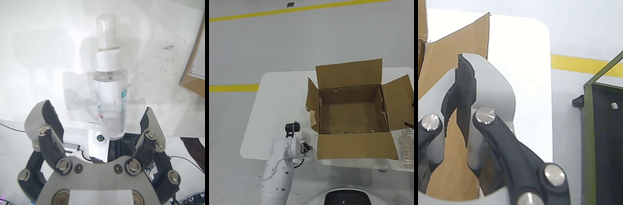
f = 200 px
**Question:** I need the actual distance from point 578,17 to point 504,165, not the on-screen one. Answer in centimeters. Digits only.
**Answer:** 151.5

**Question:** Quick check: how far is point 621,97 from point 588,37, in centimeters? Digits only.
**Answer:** 46.8

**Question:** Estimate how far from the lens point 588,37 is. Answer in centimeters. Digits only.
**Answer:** 136.7

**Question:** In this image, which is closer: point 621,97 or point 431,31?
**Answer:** point 431,31

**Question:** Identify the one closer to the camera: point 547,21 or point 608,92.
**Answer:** point 608,92

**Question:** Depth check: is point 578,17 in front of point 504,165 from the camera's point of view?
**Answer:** no

